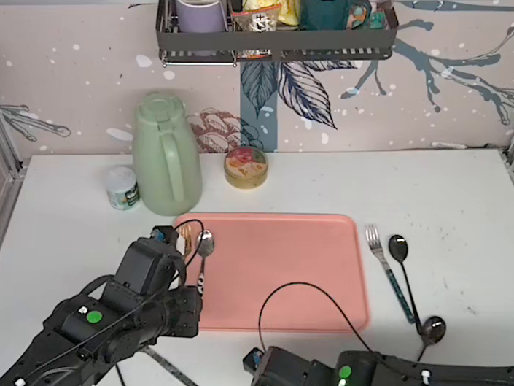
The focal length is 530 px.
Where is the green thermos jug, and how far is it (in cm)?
(167, 153), 95.8 cm
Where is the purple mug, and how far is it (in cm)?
(202, 1), 80.8 cm
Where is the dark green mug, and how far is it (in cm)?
(326, 2), 81.0 cm
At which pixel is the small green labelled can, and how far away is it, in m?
(123, 191), 1.109 m
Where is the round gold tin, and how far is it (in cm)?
(245, 167), 117.3 cm
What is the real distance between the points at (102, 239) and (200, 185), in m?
0.238
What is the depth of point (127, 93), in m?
1.157
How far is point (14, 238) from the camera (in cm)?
111.5
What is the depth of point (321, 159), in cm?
123.8
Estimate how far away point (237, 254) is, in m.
1.065
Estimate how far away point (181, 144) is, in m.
1.003
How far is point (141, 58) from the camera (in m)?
1.091
